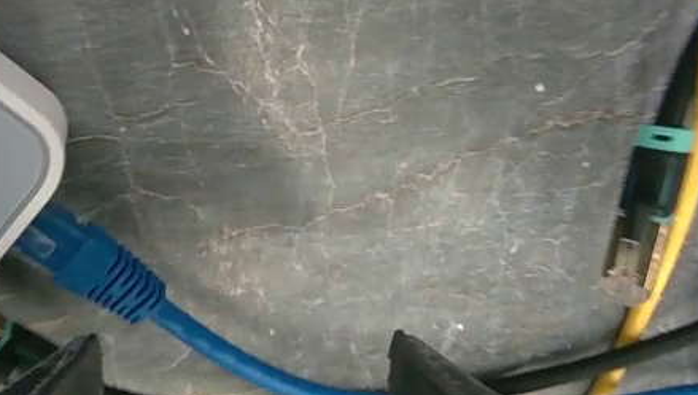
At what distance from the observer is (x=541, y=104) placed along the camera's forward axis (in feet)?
0.608

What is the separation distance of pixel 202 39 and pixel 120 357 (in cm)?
8.2

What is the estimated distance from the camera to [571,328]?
0.224 meters

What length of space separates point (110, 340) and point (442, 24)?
11.0 centimetres

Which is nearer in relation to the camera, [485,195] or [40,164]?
[40,164]

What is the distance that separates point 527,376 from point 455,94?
9.9cm

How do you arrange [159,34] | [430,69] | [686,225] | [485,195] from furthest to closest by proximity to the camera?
[686,225]
[485,195]
[430,69]
[159,34]

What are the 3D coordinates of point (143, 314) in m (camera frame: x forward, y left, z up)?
(0.146, 0.045, -0.026)

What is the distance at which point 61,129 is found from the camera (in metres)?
0.122

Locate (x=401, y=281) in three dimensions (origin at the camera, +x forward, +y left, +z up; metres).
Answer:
(0.192, -0.014, -0.023)

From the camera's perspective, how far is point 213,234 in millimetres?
165

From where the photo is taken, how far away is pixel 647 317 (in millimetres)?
229

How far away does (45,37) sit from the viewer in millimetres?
134

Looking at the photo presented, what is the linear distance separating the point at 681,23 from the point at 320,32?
97 mm

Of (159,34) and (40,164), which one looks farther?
(159,34)

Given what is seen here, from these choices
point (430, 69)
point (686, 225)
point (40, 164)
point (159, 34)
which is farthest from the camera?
point (686, 225)

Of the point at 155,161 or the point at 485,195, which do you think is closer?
the point at 155,161

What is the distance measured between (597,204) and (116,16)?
0.460 ft

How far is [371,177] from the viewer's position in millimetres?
175

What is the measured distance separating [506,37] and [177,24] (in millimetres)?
78

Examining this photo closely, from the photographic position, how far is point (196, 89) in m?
0.150

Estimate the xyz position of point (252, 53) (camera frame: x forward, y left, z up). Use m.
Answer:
(0.152, 0.022, 0.031)

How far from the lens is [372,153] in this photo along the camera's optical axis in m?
0.173
